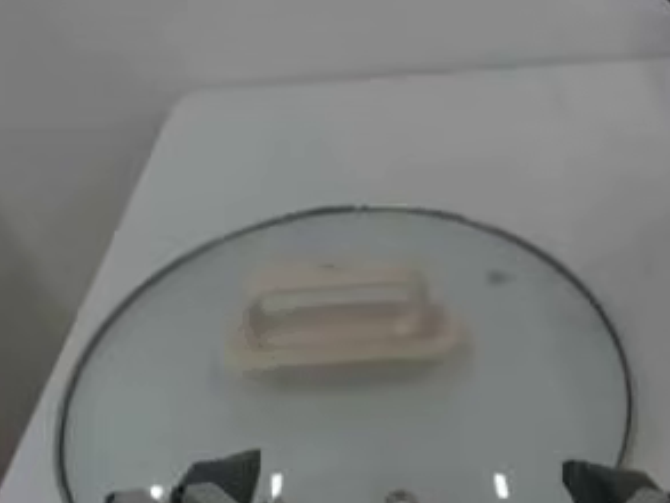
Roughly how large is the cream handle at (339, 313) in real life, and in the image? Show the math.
Real size ≈ 9.4 cm
Edge pixels: (241, 320), (444, 306)
Size in pixels = √((444 - 241)² + (320 - 306)²) = 203 px
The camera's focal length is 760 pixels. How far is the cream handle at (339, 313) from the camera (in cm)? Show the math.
Depth = focal length × real size / size in pixels = 760 × 9.4 / 203 = 35.2 cm
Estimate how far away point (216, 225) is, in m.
0.477
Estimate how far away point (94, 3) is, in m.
0.579
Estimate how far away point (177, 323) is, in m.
0.406
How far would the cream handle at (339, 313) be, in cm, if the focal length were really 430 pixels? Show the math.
Depth = focal length × real size / size in pixels = 430 × 9.4 / 203 = 19.9 cm
